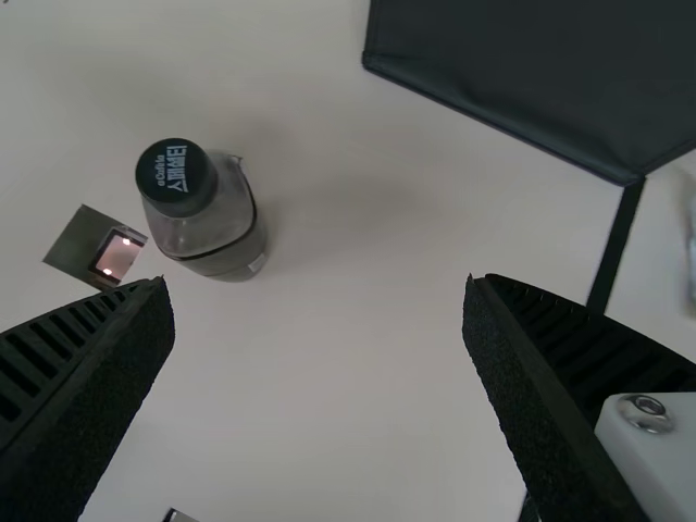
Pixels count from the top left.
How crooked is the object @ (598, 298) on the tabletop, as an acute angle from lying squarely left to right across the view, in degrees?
About 64°.
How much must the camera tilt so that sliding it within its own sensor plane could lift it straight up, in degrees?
About 76°.
